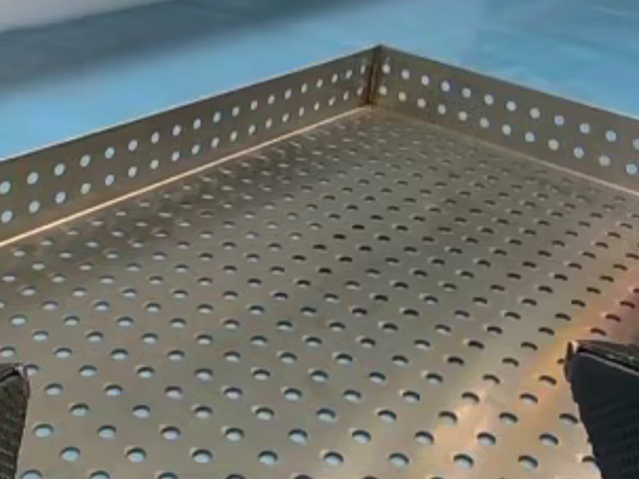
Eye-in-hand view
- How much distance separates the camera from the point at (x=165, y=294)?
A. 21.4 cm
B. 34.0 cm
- B
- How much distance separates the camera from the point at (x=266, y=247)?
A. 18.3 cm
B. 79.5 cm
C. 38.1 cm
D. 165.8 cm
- C
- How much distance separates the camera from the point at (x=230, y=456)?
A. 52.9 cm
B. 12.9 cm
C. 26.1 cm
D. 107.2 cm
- C
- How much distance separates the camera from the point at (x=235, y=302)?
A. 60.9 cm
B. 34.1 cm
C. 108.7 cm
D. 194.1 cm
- B
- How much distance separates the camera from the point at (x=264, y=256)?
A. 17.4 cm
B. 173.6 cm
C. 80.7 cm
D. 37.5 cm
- D
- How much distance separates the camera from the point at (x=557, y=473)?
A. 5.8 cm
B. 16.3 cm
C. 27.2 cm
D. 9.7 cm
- C
